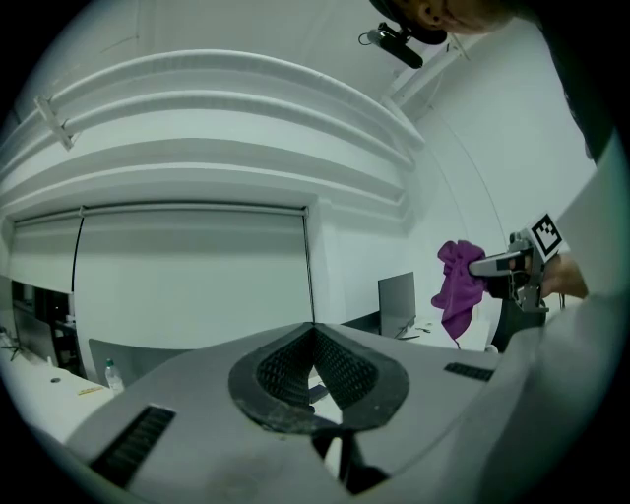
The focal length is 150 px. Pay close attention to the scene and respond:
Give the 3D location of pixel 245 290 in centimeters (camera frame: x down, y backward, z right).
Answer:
(23.2, -80.1, -38.7)

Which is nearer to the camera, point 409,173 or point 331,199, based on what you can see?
point 331,199

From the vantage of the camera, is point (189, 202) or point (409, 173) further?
point (409, 173)

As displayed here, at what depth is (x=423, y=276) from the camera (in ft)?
3.966

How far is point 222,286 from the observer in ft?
2.462

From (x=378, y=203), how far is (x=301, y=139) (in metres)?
0.827

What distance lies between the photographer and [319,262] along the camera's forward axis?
922 mm

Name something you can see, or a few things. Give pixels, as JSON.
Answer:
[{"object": "cloth", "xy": [457, 286]}]

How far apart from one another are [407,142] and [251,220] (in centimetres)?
111.3

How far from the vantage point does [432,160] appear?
3.589 ft

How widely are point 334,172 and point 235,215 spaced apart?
74.5 centimetres

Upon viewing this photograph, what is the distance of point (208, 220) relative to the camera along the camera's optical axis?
782 millimetres

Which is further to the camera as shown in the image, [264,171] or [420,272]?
[420,272]

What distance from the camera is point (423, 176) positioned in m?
1.194

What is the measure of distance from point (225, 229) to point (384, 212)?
1266 mm

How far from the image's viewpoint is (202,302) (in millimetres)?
680

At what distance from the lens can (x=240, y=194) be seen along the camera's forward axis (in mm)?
801

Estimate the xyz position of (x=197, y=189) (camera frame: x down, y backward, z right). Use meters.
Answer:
(-0.340, -0.665, -0.636)
